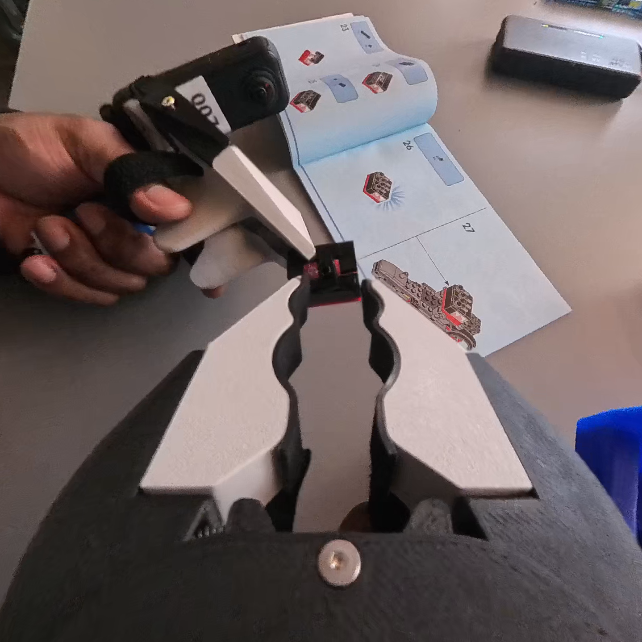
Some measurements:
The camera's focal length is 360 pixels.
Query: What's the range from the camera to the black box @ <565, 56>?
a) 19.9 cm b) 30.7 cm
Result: b) 30.7 cm
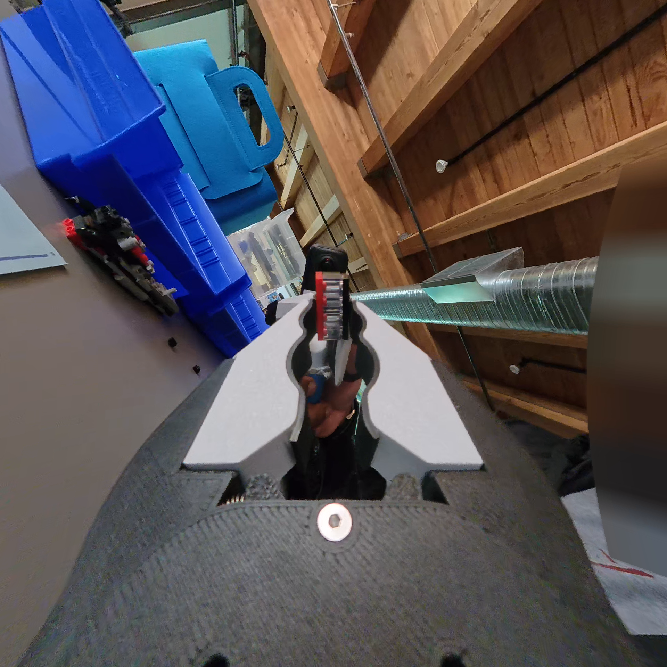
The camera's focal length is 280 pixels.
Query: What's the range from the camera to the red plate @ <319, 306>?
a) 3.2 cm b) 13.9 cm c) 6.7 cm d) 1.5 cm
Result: b) 13.9 cm
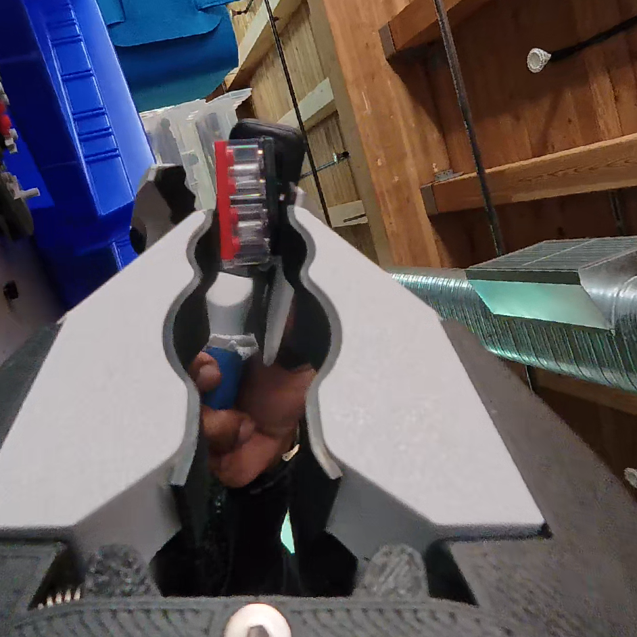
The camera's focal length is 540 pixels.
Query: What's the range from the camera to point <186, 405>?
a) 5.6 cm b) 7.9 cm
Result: b) 7.9 cm
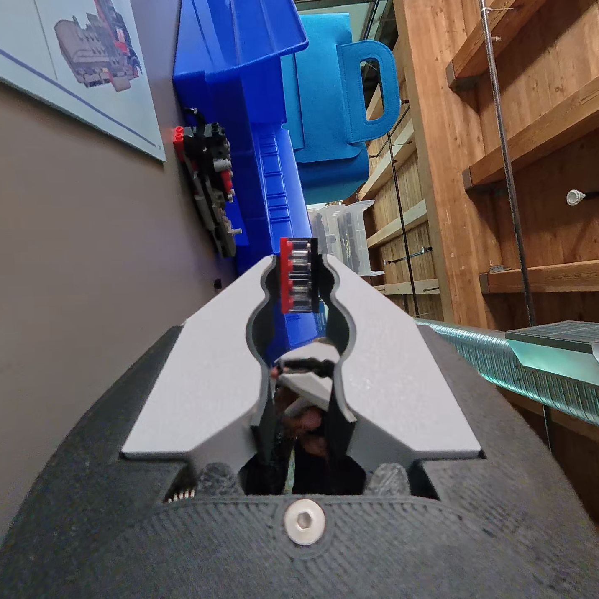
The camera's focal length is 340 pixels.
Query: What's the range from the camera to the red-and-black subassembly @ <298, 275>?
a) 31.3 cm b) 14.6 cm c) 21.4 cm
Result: b) 14.6 cm
